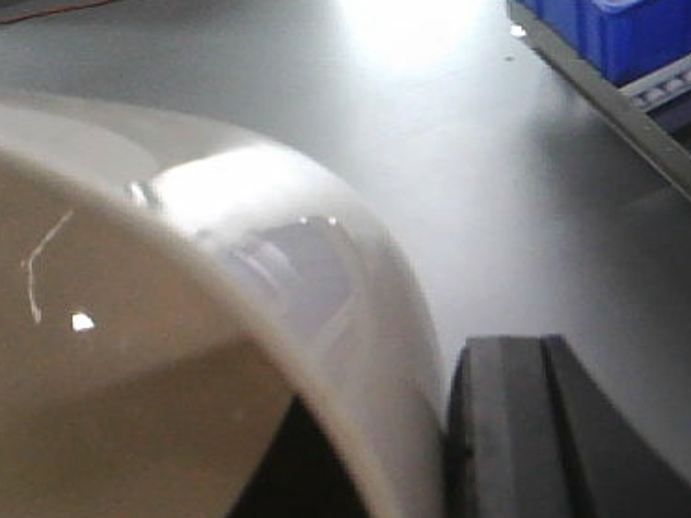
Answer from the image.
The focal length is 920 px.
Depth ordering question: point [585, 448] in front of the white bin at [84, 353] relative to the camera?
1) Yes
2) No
1)
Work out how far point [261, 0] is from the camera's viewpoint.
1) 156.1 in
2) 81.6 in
2)
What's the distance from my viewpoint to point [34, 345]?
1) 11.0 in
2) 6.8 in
2)
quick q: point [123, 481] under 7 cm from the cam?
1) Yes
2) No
2)
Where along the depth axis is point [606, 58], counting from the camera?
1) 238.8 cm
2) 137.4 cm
2)
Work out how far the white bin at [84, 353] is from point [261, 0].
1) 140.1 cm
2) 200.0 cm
2)
